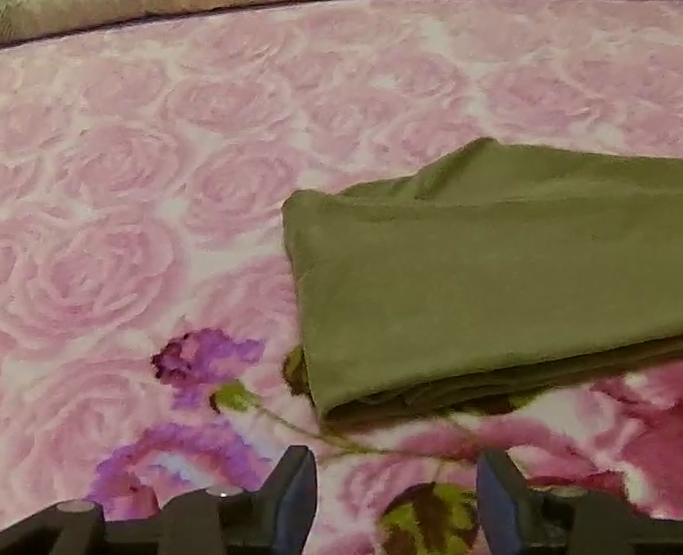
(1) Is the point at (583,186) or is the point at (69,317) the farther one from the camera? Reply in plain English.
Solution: The more distant is the point at (583,186).
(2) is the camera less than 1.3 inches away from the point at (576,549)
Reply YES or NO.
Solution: NO
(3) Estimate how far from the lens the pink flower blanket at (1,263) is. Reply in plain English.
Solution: That's 17.7 inches.
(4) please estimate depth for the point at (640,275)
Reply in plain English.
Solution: Maybe 15.6 inches.
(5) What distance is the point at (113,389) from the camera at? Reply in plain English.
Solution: 14.2 inches or so.
